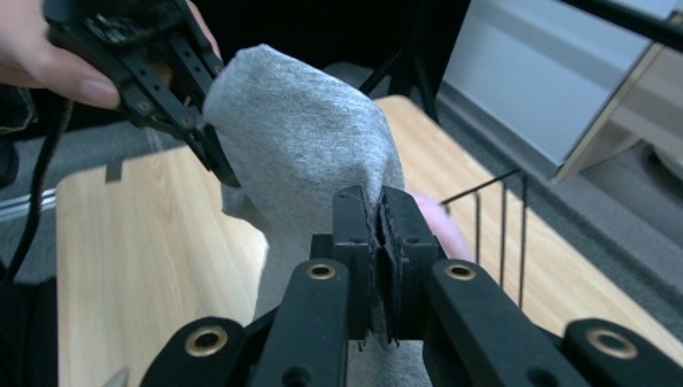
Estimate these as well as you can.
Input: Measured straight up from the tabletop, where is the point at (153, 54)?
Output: 10.7 in.
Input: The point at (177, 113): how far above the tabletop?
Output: 10.1 in.
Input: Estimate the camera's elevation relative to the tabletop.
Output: 14.8 in.
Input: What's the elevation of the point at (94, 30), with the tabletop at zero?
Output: 11.6 in.
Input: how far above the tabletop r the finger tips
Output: 11.4 in.
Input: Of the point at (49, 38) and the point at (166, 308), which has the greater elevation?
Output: The point at (49, 38).
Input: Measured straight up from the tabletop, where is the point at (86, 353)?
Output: 0.0 in.
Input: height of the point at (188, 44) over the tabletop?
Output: 10.9 in.
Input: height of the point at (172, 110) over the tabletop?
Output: 10.2 in.
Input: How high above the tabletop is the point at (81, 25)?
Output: 11.6 in.
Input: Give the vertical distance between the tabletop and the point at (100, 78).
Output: 10.8 in.
